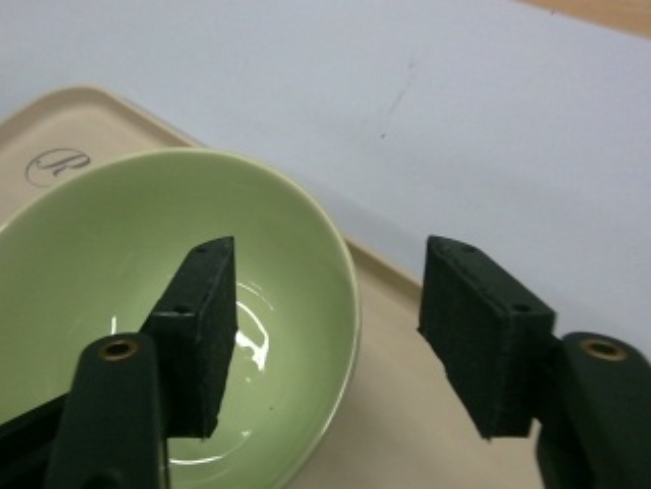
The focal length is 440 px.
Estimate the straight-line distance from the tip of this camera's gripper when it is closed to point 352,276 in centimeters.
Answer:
1.6

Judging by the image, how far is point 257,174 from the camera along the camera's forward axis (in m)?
0.15

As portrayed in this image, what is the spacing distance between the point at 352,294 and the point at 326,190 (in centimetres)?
10.6

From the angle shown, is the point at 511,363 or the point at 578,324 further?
the point at 578,324

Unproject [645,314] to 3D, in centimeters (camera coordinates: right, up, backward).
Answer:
(12.7, -2.8, -18.5)

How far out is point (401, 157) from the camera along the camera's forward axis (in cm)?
23.4

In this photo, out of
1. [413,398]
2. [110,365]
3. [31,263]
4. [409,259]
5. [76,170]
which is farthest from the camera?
[76,170]

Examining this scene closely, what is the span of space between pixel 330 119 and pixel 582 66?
152 mm

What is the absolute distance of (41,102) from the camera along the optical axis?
254mm

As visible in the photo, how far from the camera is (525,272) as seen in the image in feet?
0.64

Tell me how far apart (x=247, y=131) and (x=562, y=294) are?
17.5cm

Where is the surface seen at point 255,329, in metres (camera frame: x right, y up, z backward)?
(-0.029, -0.035, -0.182)

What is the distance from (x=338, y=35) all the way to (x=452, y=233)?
0.17 meters

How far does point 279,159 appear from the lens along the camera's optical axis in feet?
0.77

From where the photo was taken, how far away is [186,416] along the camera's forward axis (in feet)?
0.23

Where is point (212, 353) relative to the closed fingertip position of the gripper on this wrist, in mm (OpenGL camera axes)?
(-20, -13, 36)

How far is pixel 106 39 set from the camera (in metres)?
0.30

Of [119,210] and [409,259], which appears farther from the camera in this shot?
[409,259]

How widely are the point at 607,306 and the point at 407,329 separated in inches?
3.21

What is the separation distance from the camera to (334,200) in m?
0.22

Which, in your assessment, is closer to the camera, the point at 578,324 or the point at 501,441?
the point at 501,441

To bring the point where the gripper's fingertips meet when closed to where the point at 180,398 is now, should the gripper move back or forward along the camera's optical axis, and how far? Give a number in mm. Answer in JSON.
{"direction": "back", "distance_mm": 42}

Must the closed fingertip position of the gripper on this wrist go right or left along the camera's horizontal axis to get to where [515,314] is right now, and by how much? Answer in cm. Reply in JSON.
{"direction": "right", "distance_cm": 3.0}

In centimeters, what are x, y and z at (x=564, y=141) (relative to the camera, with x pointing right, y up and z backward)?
(12.3, 5.3, -23.6)

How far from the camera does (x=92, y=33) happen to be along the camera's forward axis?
30.9 centimetres

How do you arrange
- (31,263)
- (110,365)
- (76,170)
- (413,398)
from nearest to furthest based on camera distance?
1. (110,365)
2. (31,263)
3. (413,398)
4. (76,170)

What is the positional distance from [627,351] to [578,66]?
0.25 m
